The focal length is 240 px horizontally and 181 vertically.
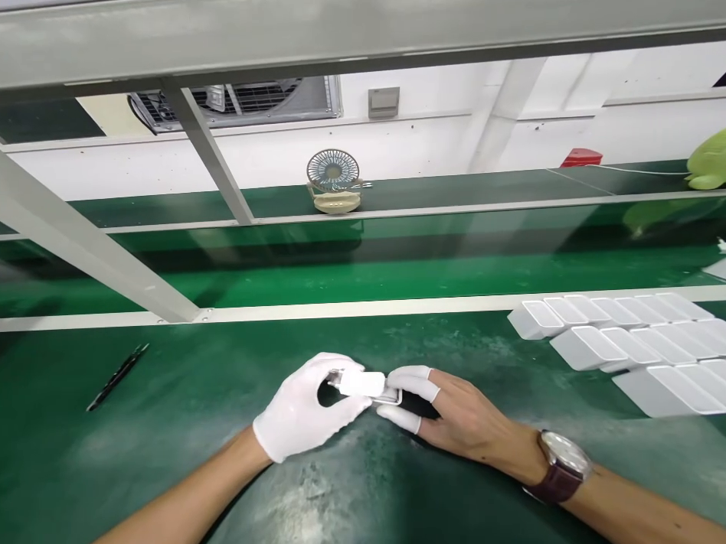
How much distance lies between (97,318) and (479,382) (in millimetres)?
678

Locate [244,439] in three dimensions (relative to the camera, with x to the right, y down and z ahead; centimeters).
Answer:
(-12.5, 23.5, 24.1)

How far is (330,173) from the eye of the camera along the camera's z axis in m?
0.683

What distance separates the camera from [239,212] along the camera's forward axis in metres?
0.681

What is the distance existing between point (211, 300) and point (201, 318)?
0.060 metres

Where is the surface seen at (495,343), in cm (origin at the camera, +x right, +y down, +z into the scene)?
(20.4, 14.5, 38.9)

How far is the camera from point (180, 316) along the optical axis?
396 millimetres

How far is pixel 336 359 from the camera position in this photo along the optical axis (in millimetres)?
282

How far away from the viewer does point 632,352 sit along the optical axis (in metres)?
0.328

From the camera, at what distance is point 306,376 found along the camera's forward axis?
0.260 meters

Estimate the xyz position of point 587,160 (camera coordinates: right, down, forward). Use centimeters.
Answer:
(181.5, -120.0, 212.0)

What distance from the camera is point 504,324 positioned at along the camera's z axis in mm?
420

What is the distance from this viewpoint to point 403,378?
26.5 centimetres

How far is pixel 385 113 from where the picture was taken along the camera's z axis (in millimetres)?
1727
